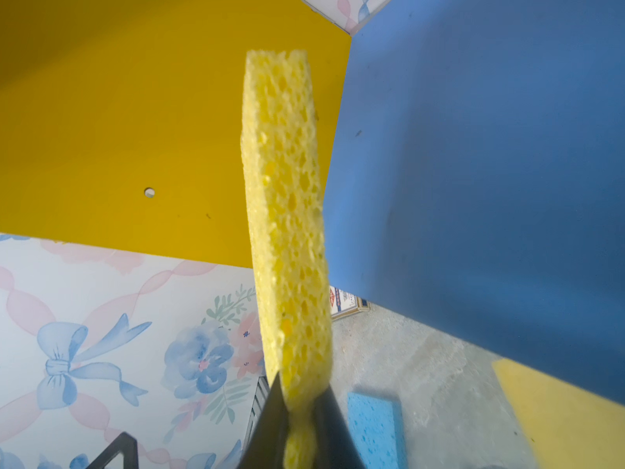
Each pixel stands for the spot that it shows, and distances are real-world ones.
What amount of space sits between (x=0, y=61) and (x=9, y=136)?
0.035 m

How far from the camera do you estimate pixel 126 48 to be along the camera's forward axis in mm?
152

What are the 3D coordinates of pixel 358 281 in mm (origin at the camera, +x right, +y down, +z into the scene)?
(28, 29, 169)

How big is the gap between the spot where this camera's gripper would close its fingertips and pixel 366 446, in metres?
0.279

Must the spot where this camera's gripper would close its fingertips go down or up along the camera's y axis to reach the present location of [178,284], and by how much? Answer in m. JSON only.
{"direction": "down", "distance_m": 0.038}

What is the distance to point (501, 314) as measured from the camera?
100mm

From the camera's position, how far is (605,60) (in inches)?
3.48

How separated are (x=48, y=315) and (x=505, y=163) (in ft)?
1.912

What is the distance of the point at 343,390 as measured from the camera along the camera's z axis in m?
0.367

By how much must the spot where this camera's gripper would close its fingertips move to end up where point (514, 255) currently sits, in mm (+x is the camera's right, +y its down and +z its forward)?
(79, -43, 6)

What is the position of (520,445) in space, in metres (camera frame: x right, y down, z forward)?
(0.156, 0.148, 0.204)

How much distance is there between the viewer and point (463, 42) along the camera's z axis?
0.434 feet

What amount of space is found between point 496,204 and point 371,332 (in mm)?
269

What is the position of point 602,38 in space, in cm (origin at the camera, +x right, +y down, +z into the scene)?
(9.4, -5.9, 9.0)

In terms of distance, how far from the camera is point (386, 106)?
17.3 cm

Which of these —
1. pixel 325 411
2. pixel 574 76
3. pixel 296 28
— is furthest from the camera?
pixel 296 28

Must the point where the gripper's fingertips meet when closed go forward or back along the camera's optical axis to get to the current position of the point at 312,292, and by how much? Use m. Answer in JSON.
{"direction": "back", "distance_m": 0.028}

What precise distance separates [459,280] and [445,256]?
0.012 metres

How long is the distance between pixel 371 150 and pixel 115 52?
0.542 ft

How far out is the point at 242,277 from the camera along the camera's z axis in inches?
21.52

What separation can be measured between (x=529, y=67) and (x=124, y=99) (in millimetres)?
203

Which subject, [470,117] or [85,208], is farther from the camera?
[85,208]

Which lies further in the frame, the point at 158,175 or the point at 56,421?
the point at 56,421

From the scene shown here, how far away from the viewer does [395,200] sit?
152 millimetres

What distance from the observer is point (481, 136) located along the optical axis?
0.117m

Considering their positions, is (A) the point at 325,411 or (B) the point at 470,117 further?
(B) the point at 470,117

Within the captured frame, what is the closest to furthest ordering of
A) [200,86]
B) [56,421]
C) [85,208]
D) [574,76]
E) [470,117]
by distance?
1. [574,76]
2. [470,117]
3. [85,208]
4. [200,86]
5. [56,421]
